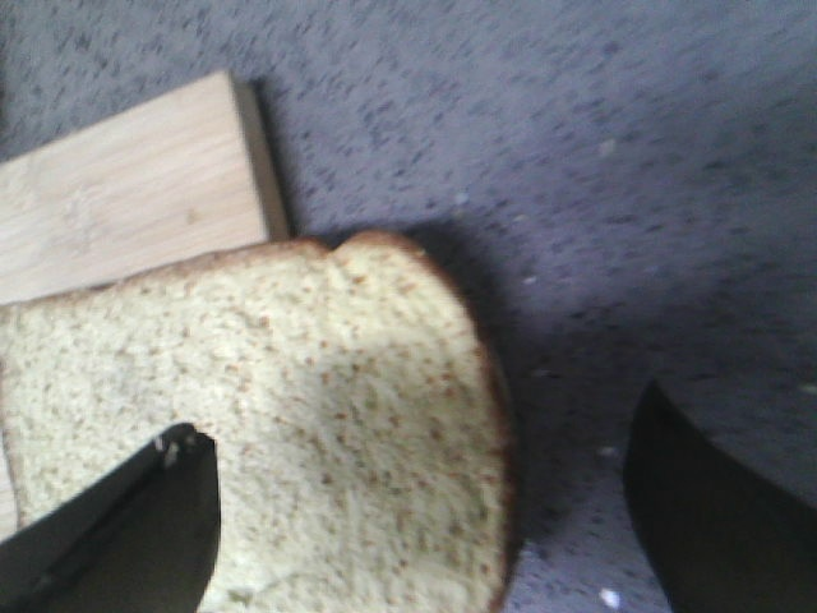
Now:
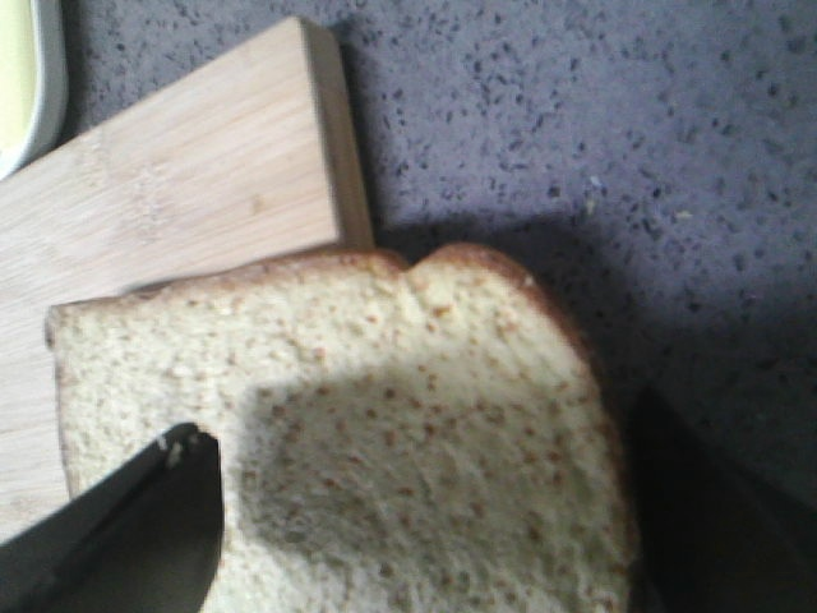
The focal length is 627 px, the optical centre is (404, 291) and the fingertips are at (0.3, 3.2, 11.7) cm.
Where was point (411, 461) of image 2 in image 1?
[343, 392]
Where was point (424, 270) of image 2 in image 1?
[345, 249]
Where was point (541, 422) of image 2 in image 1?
[435, 352]
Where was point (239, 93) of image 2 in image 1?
[171, 129]
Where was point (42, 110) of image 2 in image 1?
out of view
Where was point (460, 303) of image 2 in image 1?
[373, 272]
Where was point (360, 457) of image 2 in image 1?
[302, 396]
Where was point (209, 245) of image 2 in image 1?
[146, 252]
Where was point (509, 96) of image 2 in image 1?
[393, 138]
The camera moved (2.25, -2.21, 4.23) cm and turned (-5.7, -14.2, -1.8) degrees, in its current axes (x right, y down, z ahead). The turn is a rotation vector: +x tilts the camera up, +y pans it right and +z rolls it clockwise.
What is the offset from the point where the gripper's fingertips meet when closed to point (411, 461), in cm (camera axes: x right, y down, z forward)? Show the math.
Same point in image 1: (343, 392)
Lens distortion: small
With the camera's turn undone = (343, 392) rotated by (5.7, 14.2, 1.8) degrees = (497, 329)
Shift in y = 329 - 461 = -132 px
Pixels from centre = 329 - 291 = 38 px
Depth = (focal length * move down - pixels from centre * move ahead) / shift = (627 * (-2.21) - 38 * 4.23) / (-132) = (-1385.67 - 160.74) / (-132) = -1546.41 / (-132) = 11.7 cm
Right of the camera = (x - centre x) * depth / focal length = (411 - 404) * 11.7 / 627 = 0.1 cm
Down from the camera = (y - centre y) * depth / focal length = (461 - 291) * 11.7 / 627 = 3.2 cm
From the fingertips = (right, down, depth) - fingertips = (0.1, 3.2, 11.7) - (0.3, 3.2, 11.7) = (-0.2, 0.0, 0.0) cm
Would closing now pinch that exact spot? yes
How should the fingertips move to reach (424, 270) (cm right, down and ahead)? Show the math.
Same point in image 1: (345, 249)
Lens distortion: small
With the camera's turn undone = (345, 249) rotated by (5.7, 14.2, 1.8) degrees = (504, 185)
Shift in y = 185 - 270 = -85 px
Pixels from centre = 185 - 291 = -106 px
Depth = (focal length * move down - pixels from centre * move ahead) / shift = (627 * (-2.21) - (-106) * 4.23) / (-85) = (-1385.67 - (-448.38)) / (-85) = -937.29 / (-85) = 11.0 cm
Right of the camera = (x - centre x) * depth / focal length = (424 - 404) * 11.0 / 627 = 0.4 cm
Down from the camera = (y - centre y) * depth / focal length = (270 - 291) * 11.0 / 627 = -0.4 cm
From the fingertips = (right, down, depth) - fingertips = (0.4, -0.4, 11.0) - (0.3, 3.2, 11.7) = (0.1, -3.6, -0.7) cm
Would closing now pinch that exact spot? no
